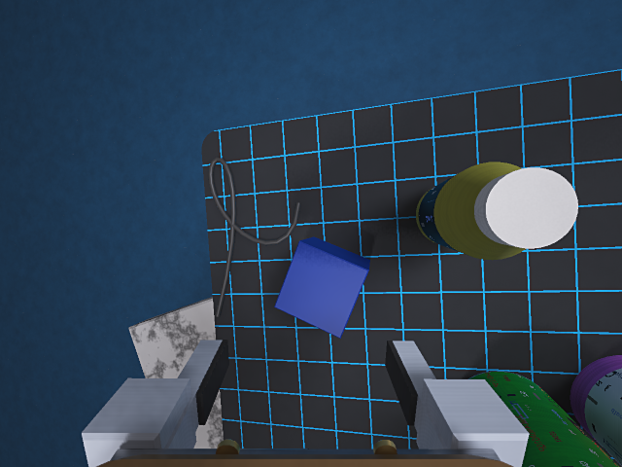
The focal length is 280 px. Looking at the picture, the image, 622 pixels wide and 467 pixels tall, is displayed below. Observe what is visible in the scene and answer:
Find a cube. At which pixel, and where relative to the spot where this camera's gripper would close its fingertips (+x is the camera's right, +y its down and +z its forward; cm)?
(323, 285), offset (1.0, -1.3, 7.8)

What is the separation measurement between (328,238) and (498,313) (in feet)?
0.470

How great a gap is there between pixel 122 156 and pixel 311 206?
1.512 m

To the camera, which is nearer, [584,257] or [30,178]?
[584,257]

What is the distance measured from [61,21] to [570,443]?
87.89 inches

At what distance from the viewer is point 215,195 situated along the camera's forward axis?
261 mm

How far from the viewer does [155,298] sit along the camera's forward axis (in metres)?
1.386

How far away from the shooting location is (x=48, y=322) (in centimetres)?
154.4

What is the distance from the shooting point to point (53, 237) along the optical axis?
150.8 cm

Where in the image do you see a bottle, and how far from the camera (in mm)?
(498, 210), 108 mm

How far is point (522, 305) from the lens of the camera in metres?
0.213

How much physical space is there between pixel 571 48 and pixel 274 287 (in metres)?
1.354

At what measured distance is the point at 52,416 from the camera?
5.143ft

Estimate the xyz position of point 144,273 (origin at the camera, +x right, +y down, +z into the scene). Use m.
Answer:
(-0.820, 0.198, 1.393)

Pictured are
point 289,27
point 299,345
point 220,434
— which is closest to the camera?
point 299,345

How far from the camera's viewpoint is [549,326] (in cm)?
21.0

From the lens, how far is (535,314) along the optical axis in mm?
212

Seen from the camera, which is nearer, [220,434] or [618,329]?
[618,329]

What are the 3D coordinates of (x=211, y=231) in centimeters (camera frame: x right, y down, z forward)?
(-9.4, -0.2, 26.8)
